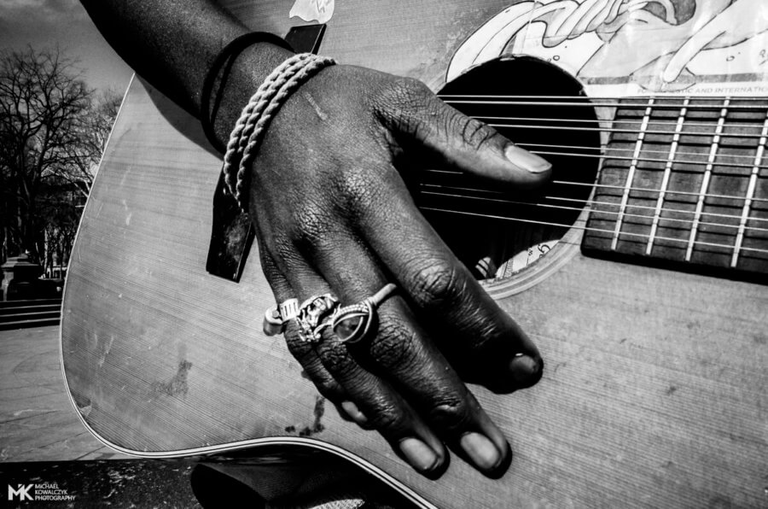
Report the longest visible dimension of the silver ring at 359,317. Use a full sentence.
The true length of the silver ring at 359,317, not its pixel size, is 2.5 cm.
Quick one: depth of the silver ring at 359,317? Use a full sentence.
Relative to the camera, the silver ring at 359,317 sits at a depth of 18.1 cm.
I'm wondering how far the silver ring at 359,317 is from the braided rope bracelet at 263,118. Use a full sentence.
As the crow flies, the braided rope bracelet at 263,118 to the silver ring at 359,317 is 9.2 cm.
